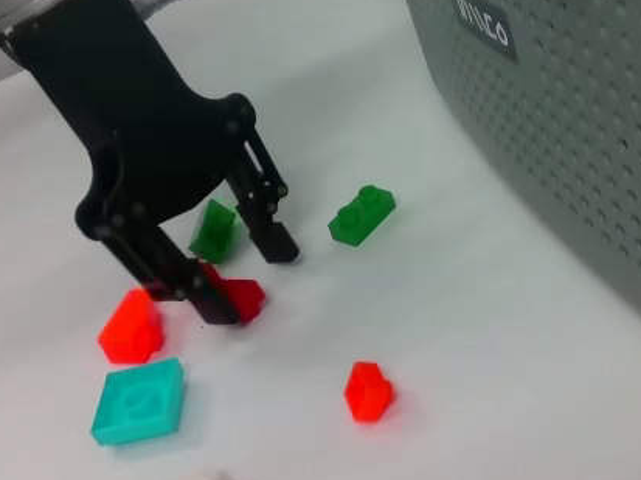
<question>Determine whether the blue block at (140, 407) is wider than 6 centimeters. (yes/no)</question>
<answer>no</answer>
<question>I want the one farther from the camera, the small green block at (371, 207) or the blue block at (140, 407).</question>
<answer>small green block</answer>
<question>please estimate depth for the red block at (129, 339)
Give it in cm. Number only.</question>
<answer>41.1</answer>
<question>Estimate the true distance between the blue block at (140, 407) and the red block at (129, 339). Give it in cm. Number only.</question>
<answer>4.1</answer>
